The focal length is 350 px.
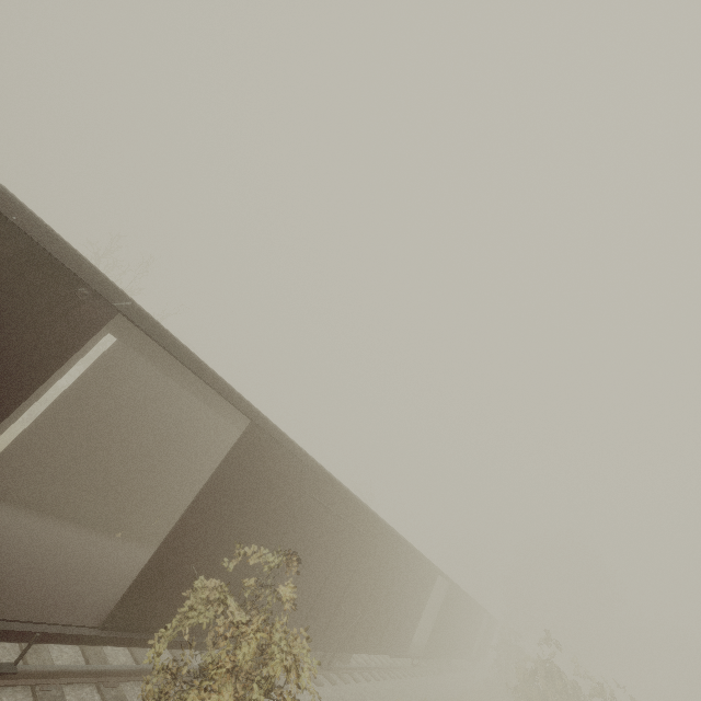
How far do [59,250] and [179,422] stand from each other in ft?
19.4

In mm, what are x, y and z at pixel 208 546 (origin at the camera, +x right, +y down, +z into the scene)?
(-2392, 3297, 5910)

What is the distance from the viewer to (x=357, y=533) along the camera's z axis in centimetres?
981

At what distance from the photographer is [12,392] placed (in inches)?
142

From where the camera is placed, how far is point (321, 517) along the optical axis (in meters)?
8.31

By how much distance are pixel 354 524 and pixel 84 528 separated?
6166 millimetres

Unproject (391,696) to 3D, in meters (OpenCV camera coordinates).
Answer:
(1.64, 13.83, 14.02)

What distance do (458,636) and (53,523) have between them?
25357mm

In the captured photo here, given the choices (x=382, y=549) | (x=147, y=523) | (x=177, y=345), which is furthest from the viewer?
(x=382, y=549)

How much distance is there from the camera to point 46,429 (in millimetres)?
6656

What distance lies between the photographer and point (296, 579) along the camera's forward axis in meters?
7.97

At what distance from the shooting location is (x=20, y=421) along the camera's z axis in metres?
16.9

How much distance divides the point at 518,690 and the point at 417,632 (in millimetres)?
7756

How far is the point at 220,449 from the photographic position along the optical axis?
9.73 meters

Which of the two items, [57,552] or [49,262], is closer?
[49,262]

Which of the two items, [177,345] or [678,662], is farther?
[678,662]

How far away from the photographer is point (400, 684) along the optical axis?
15.7 m

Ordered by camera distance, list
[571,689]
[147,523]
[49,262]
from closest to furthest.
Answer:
1. [49,262]
2. [147,523]
3. [571,689]

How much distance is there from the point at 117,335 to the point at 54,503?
3.55 m

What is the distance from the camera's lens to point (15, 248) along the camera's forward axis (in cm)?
343

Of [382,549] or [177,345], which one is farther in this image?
[382,549]

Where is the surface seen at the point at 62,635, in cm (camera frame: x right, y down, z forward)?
(-356, 353, 434)
